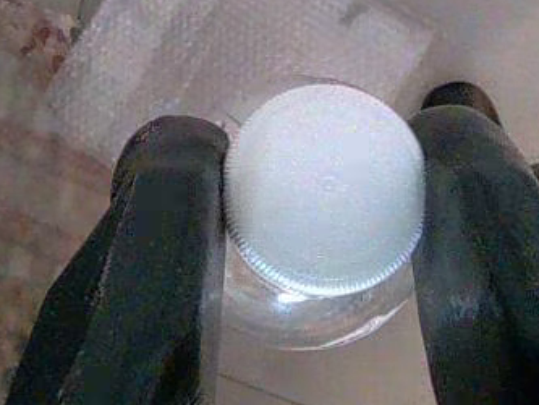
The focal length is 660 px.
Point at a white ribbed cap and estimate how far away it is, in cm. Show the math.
Location: (324, 164)
Edge pixels: (324, 85), (324, 295)
Size in the image = 295 − 85 = 210 px
Real size ≈ 2.9 cm
Depth = focal length × real size ÷ size in the image = 660 × 2.9 ÷ 210 = 9.1 cm
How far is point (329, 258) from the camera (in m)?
0.084
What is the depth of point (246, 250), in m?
0.089
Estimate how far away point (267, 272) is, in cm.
8.8
